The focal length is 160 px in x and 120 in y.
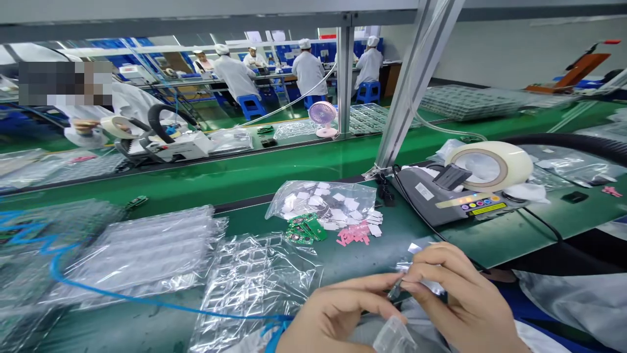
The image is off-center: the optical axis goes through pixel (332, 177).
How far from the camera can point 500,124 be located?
98.4cm

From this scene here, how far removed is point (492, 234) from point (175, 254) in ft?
2.370

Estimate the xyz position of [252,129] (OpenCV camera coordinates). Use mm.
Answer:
(-455, -364, 886)

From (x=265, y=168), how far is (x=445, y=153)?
771mm

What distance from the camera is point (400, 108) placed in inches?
12.33

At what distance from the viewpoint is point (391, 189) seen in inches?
19.23

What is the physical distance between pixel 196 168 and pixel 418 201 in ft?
3.202

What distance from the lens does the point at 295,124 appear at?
36.96 inches

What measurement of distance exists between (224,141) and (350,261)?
89.6cm

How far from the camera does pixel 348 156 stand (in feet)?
2.842

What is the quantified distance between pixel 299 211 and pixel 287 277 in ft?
0.598

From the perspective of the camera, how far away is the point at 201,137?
0.702 meters

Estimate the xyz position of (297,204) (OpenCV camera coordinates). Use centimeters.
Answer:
(-9.8, 10.0, 43.0)

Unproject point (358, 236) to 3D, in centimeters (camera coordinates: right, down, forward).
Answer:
(6.3, 19.0, 37.3)

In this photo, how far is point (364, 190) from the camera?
47.1 centimetres

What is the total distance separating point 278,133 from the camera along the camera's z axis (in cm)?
84.3

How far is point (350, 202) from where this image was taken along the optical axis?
44.8cm
